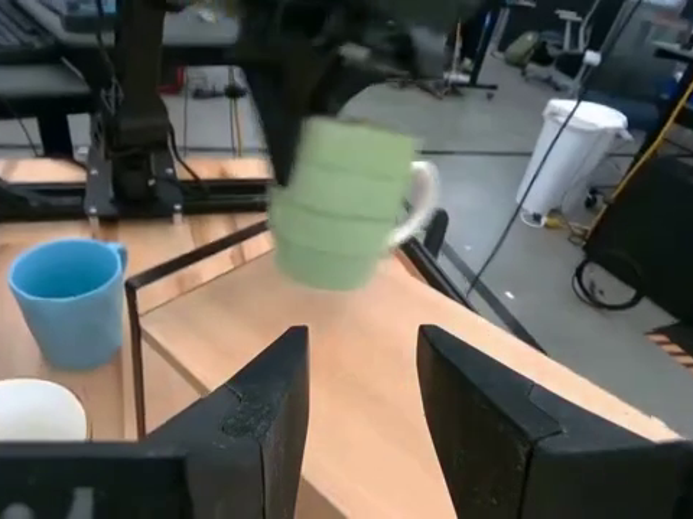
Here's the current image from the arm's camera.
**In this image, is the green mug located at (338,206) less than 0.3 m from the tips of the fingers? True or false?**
true

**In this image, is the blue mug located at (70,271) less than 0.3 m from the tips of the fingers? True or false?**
false

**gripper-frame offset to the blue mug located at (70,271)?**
left 0.256 m, down 0.109 m and forward 0.319 m

